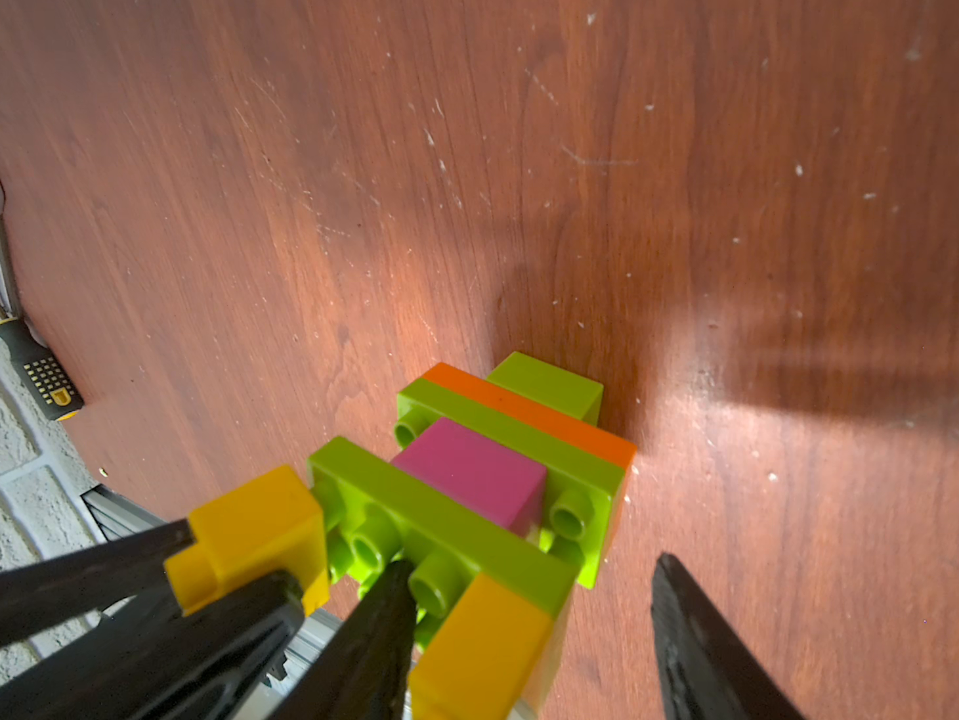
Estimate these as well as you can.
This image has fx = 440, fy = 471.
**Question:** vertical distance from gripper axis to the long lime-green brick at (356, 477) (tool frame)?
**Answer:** Up: 2.1 cm

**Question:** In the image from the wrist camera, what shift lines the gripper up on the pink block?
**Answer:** Left: 1.7 cm / up: 1.8 cm

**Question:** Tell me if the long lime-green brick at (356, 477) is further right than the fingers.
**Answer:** Nope

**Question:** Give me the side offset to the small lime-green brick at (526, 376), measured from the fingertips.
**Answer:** Left: 0.5 cm

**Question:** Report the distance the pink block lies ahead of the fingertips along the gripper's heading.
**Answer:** 1.4 cm

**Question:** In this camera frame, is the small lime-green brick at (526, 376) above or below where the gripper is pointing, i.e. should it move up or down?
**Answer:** Up

